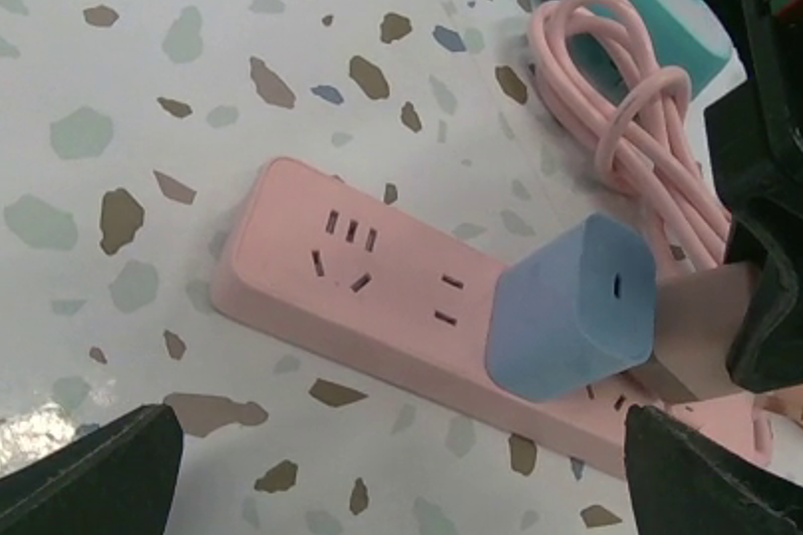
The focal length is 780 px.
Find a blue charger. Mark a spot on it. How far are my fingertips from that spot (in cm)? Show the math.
Where the fingertips would meet: pixel (399, 421), depth ≈ 14.8 cm
Blue charger: pixel (573, 315), depth ≈ 20.1 cm
Forward = object depth - fingertip depth = 20.1 - 14.8 = 5.3 cm
Right of the fingertips ≈ 4.2 cm
Down from the fingertips ≈ -1.9 cm
Straight-line distance = sqrt(forward^2 + right^2 + down^2) = sqrt(5.3^2 + 4.2^2 + (-1.9)^2) = 7.0 cm
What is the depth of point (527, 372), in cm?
22.0
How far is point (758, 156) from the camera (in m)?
0.12
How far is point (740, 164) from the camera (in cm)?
12.7
